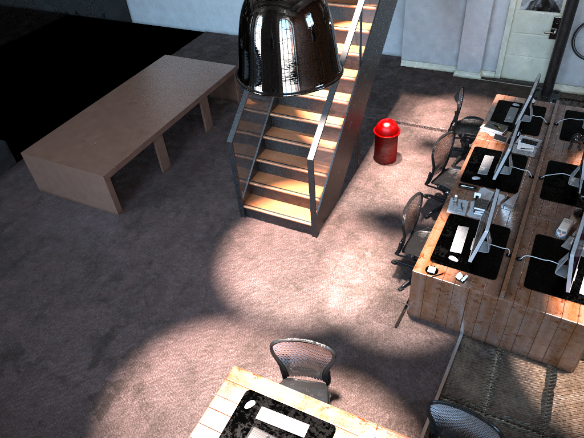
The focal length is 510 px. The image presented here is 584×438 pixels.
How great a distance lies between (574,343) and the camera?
4.86 m

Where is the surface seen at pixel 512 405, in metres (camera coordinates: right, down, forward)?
(2.15, 1.81, 4.93)

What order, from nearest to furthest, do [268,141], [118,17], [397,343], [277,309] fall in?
[397,343]
[277,309]
[268,141]
[118,17]

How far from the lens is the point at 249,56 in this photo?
1921mm

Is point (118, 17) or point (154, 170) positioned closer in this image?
point (154, 170)

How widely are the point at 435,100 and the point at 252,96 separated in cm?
419

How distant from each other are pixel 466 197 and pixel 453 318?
1.54 metres

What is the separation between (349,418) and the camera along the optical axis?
4.17 metres

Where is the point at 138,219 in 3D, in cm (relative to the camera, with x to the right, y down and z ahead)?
(-224, 1, 741)

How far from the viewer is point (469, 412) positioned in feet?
12.5

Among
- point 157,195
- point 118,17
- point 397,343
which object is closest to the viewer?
point 397,343

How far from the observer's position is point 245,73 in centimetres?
199

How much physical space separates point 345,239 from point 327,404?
9.40ft

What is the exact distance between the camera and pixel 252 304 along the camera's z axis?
6.07m

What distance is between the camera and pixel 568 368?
5116 millimetres

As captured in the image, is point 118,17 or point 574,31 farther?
point 118,17

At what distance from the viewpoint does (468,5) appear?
912 cm

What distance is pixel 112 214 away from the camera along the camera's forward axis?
7.55 metres

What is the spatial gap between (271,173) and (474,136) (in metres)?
3.05

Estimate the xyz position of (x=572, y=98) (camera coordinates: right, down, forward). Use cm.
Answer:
(505, -217, 909)

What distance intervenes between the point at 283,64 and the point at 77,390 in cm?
480

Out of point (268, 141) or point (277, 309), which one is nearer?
point (277, 309)

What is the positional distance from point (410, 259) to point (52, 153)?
5.42 meters
